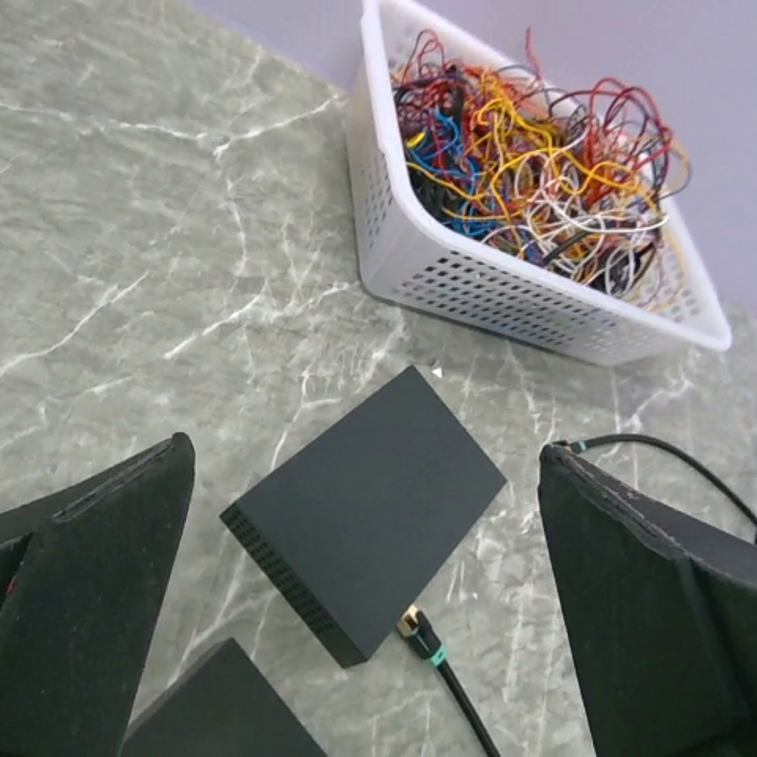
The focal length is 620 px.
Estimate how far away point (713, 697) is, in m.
0.070
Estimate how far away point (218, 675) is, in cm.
25.3
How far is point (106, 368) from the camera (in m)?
0.316
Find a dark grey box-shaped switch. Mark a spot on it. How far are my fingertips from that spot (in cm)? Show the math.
Where the fingertips would meet: pixel (364, 456), depth ≈ 14.9 cm
Dark grey box-shaped switch: pixel (350, 527), depth ≈ 32.2 cm
Forward = object depth - fingertip depth = 32.2 - 14.9 = 17.3 cm
Right of the fingertips ≈ -1.4 cm
Down from the fingertips ≈ 5.8 cm
Distance = √(forward² + right² + down²) = √(17.3² + (-1.4)² + 5.8²) = 18.3 cm
